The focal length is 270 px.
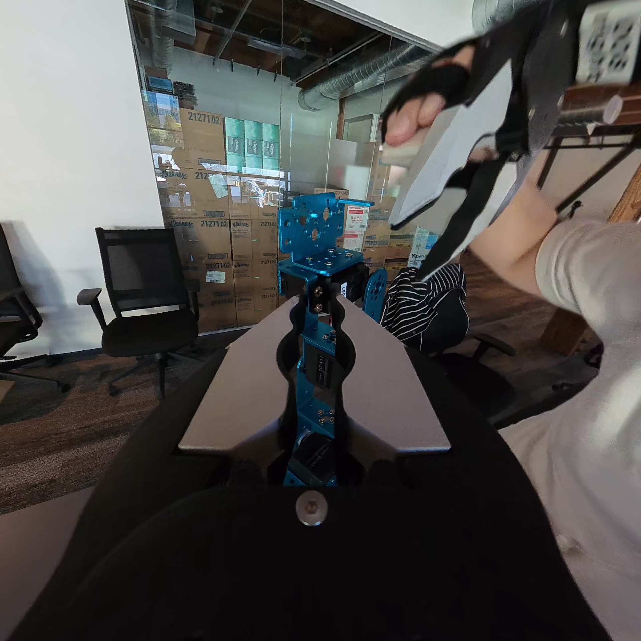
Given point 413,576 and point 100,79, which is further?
point 100,79

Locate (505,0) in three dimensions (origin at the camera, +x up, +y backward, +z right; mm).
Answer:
(2395, -2015, 1387)

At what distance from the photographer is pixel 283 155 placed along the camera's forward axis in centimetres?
218.6

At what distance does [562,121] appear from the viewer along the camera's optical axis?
14.049 feet

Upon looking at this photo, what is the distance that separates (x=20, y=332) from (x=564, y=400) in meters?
2.74

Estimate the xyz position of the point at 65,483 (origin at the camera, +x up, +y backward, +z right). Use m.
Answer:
(-0.784, -1.293, -1.226)

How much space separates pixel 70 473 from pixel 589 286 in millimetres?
2026

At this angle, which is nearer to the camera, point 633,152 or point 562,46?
point 562,46

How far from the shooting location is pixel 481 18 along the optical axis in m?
2.18

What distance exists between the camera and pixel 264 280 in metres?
2.57

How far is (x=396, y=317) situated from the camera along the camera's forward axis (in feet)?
5.15

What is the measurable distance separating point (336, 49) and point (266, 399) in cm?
501.1

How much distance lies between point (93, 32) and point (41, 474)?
7.423 ft

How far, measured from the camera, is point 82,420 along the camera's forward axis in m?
1.60

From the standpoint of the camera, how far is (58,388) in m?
1.79

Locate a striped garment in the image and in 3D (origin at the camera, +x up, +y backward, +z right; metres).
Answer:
(426, 305), at (0.083, -1.465, 0.579)

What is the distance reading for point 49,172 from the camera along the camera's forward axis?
154.7cm

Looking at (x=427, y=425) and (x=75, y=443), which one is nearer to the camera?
(x=427, y=425)
